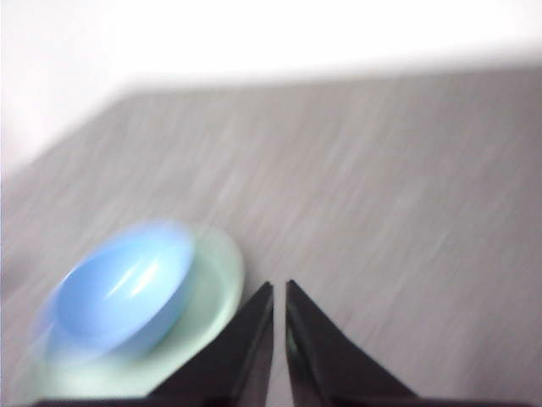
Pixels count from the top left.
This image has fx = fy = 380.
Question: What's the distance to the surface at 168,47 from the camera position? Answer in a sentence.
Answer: Looking through the camera, the surface at 168,47 is about 34.8 in away.

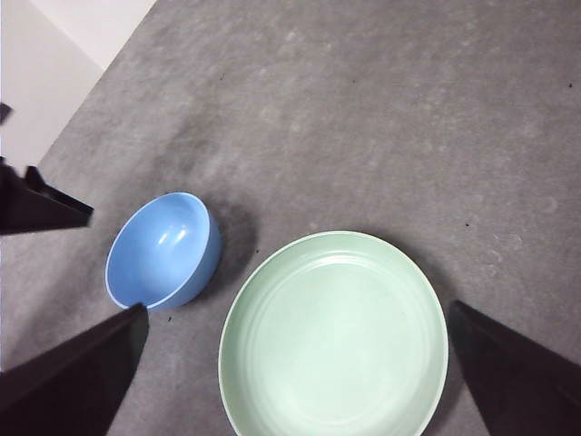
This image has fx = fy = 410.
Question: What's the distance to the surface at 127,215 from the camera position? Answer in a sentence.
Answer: Looking through the camera, the surface at 127,215 is about 22.7 in away.

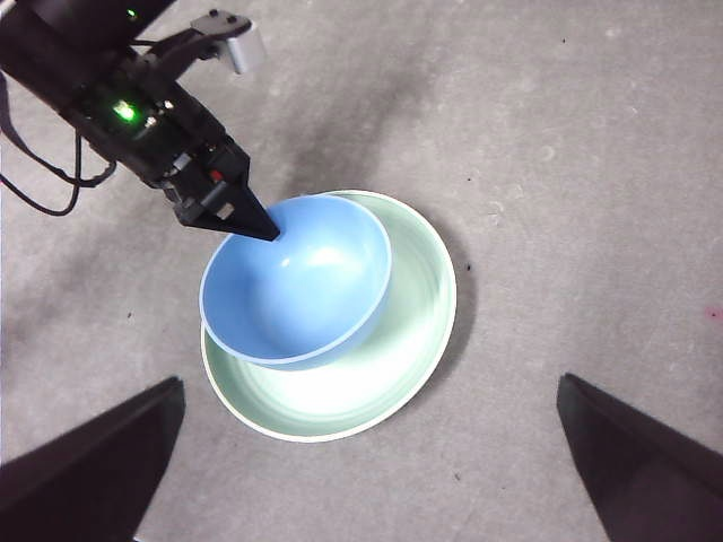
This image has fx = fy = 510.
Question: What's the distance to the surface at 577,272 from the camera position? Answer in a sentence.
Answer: Looking through the camera, the surface at 577,272 is about 14.3 in away.

